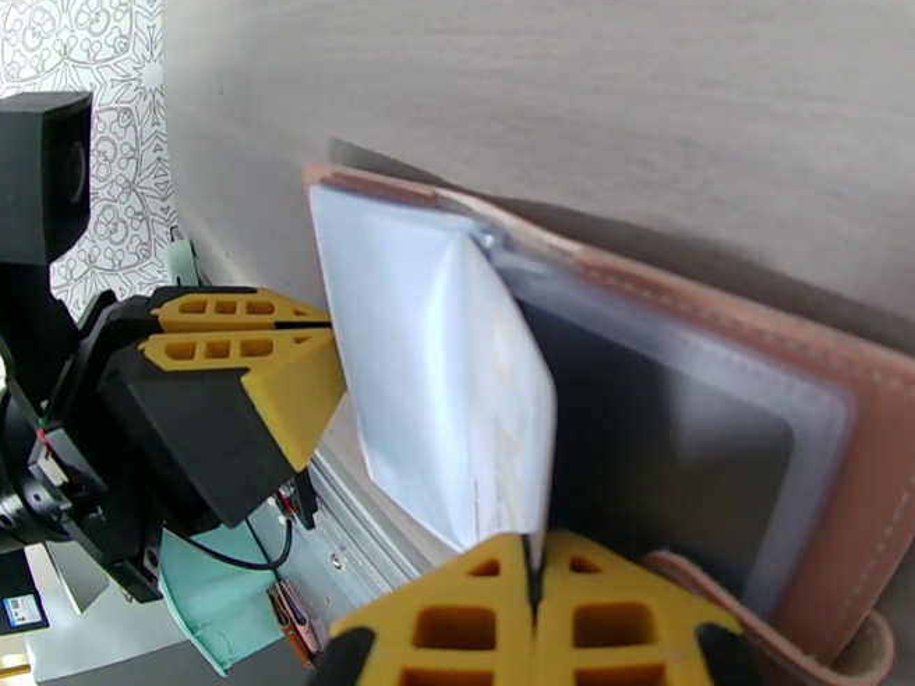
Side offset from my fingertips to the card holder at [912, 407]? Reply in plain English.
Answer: The horizontal offset in the image from the tool tip to the card holder at [912, 407] is 1.5 inches right.
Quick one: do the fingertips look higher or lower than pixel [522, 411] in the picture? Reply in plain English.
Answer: In the picture, the fingertips appear lower than pixel [522, 411].
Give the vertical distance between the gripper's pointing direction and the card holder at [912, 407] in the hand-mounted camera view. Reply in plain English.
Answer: In the wrist camera image, the vertical offset of the card holder at [912, 407] from the gripper's pointing line is 1.8 inches up.
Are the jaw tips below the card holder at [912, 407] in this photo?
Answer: Yes.
